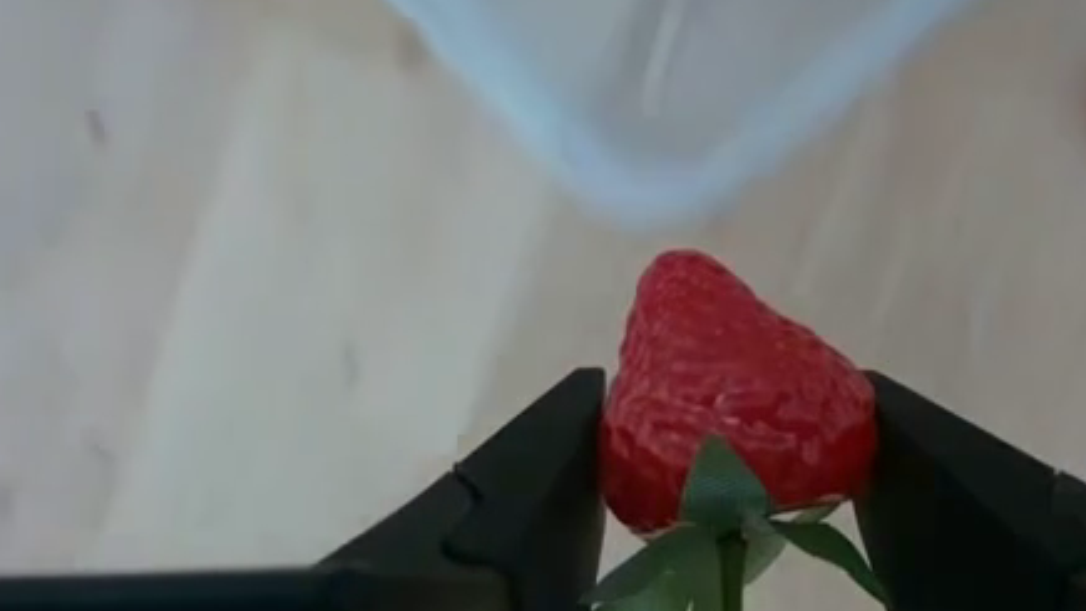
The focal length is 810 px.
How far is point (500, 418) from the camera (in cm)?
22.2
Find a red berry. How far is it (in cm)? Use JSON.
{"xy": [731, 373], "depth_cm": 9.2}
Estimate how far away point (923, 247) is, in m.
0.207
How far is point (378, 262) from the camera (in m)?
0.224
